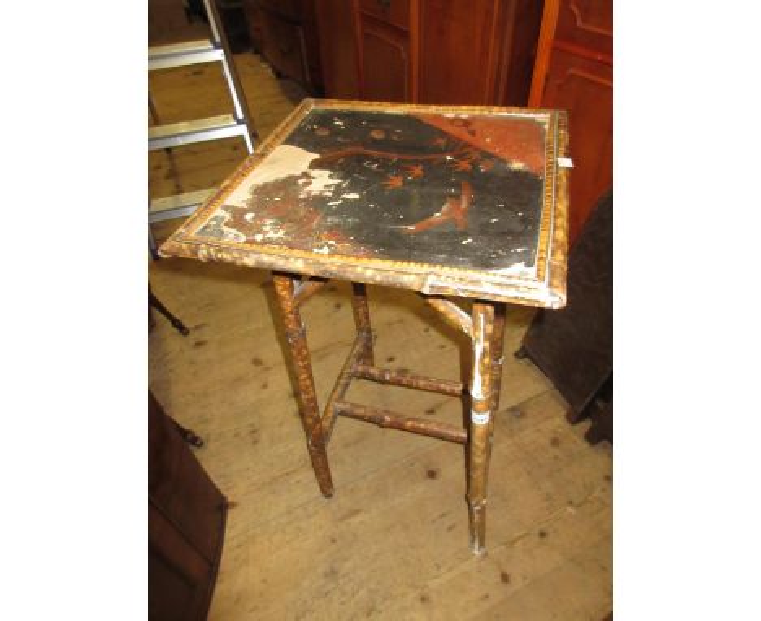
farther of the surface at (273, 485) and the bamboo table leg seen at (482, 413)	surface at (273, 485)
range to the surface at (599, 455) (centimetres)	152
the surface at (254, 506) depth from viewpoint (centimetres)	146
lens-to-surface at (532, 521) distance (centimetres)	139
the bamboo table leg seen at (482, 413) to the surface at (273, 485) dist (centimetres)	74
